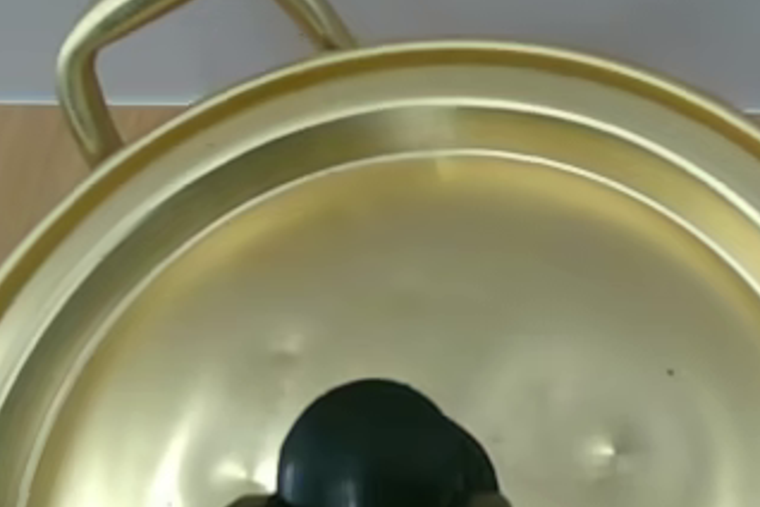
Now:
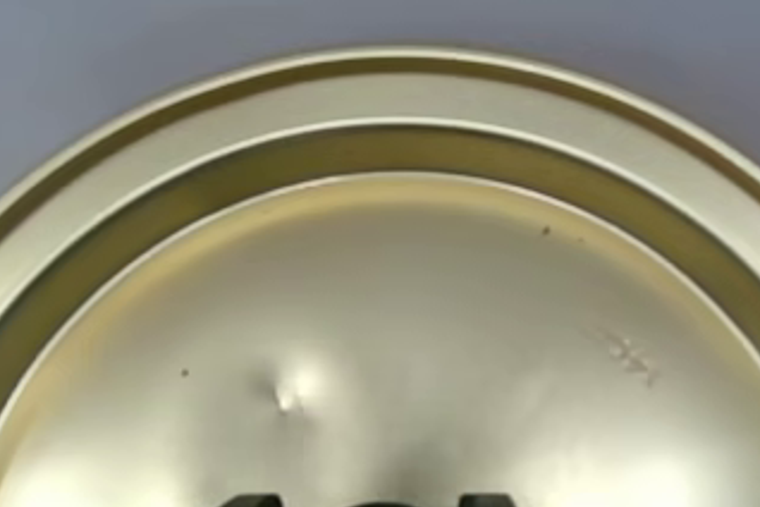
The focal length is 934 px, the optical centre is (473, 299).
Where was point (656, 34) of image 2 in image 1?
out of view
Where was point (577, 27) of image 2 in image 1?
out of view
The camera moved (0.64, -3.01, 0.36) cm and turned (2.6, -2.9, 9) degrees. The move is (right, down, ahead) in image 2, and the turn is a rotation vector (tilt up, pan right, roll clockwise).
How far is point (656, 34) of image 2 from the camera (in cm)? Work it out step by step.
Match in image 1: out of view, so can't triangulate
Estimated depth ≈ 16.3 cm
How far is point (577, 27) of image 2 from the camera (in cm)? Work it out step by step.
Match in image 1: out of view, so can't triangulate
Estimated depth ≈ 16.0 cm
